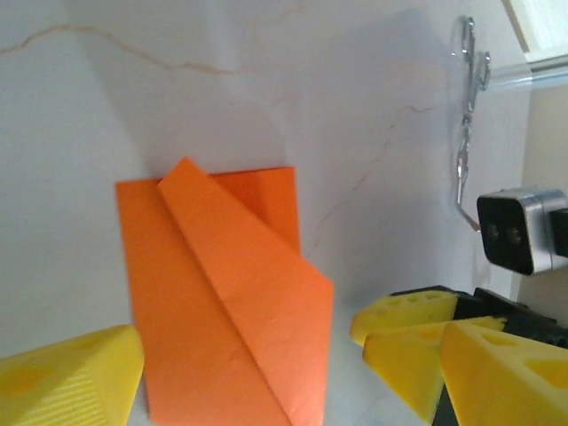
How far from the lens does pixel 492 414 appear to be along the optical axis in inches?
2.83

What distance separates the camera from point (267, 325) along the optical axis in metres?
0.176

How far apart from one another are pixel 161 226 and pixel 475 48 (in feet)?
1.384

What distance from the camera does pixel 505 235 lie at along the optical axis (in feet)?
0.619

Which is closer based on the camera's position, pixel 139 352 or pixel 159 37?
pixel 139 352

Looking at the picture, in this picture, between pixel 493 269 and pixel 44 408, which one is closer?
pixel 44 408

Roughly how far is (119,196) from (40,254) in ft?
0.103

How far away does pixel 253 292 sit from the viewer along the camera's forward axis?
0.168m

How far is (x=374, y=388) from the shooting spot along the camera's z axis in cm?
27.8

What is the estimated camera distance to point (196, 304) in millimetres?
156

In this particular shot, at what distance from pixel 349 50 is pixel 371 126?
2.12 inches

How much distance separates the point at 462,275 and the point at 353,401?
23.9cm

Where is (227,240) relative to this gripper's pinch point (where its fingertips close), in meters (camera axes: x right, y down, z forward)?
(-0.027, -0.023, 0.063)

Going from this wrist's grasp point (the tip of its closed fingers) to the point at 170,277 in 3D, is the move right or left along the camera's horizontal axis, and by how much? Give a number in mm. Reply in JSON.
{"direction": "left", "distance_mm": 49}

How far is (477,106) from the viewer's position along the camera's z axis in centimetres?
41.6

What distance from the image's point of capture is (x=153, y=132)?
0.137 m

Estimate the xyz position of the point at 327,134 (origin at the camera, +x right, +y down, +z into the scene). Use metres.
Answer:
(0.026, -0.048, 0.214)

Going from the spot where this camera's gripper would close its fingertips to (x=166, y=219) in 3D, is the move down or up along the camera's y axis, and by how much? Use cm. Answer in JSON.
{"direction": "up", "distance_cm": 3.2}

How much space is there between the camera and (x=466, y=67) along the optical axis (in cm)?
38.2

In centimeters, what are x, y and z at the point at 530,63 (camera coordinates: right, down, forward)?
(47.1, -28.5, 66.1)

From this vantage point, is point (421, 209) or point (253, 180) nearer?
point (253, 180)

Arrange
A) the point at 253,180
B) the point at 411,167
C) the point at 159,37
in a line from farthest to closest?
the point at 411,167, the point at 253,180, the point at 159,37

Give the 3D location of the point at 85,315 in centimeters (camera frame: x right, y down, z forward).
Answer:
(-7.1, 3.7, 12.4)

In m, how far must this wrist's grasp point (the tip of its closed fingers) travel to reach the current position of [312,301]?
0.096

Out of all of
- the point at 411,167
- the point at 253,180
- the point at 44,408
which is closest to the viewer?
the point at 44,408

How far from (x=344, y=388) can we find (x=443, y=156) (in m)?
0.239

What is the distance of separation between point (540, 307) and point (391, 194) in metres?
0.125
